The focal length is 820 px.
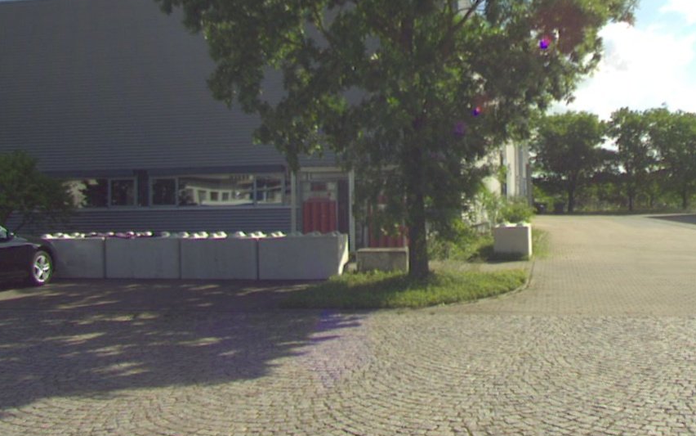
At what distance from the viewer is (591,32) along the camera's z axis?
10.9 metres

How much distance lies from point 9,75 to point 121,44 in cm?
445

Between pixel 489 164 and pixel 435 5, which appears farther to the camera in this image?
pixel 489 164

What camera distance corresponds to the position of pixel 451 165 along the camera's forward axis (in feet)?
45.1

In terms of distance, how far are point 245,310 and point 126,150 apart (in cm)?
1820

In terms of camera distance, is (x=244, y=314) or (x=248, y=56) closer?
(x=244, y=314)

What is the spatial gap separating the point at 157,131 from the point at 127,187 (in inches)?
175

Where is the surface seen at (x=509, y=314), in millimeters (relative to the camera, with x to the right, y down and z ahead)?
(2168, 1256, 10894)

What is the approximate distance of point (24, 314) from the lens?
488 inches

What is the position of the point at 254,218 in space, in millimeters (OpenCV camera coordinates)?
(-3107, 0, 27613)

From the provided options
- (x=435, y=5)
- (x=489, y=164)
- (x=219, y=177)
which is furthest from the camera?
(x=219, y=177)

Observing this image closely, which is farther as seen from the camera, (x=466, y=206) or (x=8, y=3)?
(x=8, y=3)

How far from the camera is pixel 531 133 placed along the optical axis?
1235 centimetres

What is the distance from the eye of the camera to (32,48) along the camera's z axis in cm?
2966

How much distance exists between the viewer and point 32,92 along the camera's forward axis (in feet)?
97.2

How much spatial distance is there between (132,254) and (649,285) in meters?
9.81

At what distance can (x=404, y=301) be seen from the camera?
1179 centimetres

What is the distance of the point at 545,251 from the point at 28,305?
13.3 meters

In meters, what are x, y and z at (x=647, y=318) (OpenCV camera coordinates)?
(3.79, 1.23, 10.19)

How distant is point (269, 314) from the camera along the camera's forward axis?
11.8 metres

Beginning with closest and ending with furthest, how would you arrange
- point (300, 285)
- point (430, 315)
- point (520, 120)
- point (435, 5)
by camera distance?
point (435, 5), point (430, 315), point (520, 120), point (300, 285)

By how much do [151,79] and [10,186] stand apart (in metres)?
6.64

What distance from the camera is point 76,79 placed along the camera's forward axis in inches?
1149
